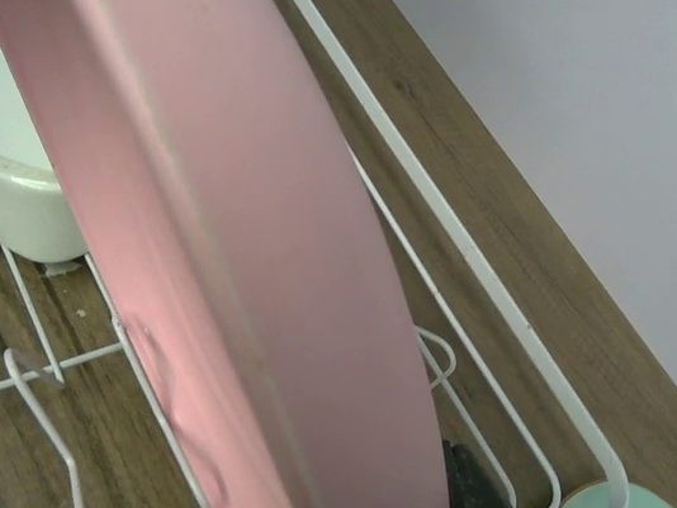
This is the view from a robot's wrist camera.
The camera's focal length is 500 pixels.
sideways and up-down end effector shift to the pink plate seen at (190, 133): left: 2.3 centimeters and up: 6.5 centimeters
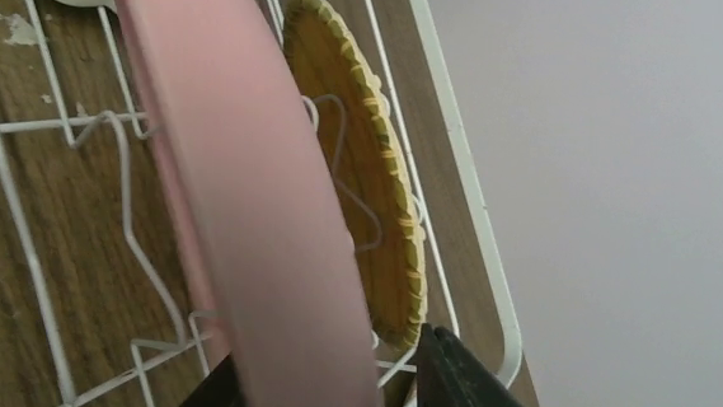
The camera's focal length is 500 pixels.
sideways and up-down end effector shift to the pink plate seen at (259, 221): left: 1.4 centimeters and up: 3.4 centimeters
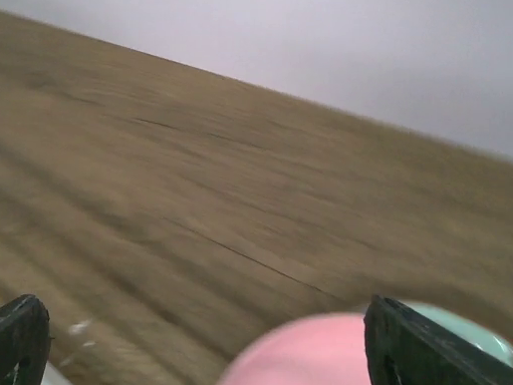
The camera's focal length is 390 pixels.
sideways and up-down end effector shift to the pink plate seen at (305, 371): right: 6.8 centimeters and down: 15.7 centimeters
